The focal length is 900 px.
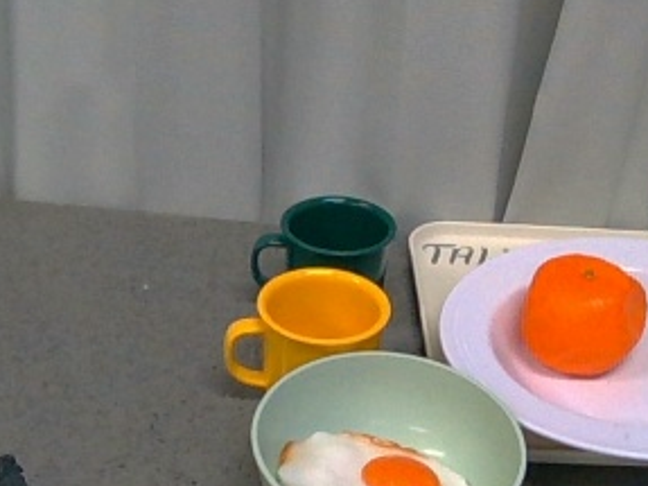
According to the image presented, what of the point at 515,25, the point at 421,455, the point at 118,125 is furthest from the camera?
the point at 118,125

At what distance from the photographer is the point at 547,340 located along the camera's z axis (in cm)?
54.4

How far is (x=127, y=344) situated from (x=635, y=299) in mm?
320

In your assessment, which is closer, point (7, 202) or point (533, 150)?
point (533, 150)

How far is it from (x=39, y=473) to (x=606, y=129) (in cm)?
46.9

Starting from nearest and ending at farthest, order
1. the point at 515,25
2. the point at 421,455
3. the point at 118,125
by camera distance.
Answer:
the point at 421,455, the point at 515,25, the point at 118,125

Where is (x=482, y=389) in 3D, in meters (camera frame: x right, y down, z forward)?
(0.082, 0.077, 0.466)

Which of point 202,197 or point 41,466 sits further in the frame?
point 202,197

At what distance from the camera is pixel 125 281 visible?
65.6 centimetres

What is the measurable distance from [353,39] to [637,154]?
0.24 metres

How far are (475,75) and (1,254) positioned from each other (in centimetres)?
37.8

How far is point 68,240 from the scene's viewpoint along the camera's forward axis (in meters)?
0.71

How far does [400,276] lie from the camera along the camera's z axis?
684 mm

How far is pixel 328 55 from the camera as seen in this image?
68.0 cm

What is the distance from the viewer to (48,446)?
496mm

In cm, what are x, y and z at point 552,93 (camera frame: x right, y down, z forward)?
(16.6, -10.7, 67.0)

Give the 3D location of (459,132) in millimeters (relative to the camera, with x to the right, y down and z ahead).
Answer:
(102, -82, 693)

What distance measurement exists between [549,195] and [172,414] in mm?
356

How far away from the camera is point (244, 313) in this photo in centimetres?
62.7

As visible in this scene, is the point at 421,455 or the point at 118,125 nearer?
the point at 421,455

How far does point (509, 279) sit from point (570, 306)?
0.192 ft

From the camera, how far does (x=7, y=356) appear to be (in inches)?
22.52

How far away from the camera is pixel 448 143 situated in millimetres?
700
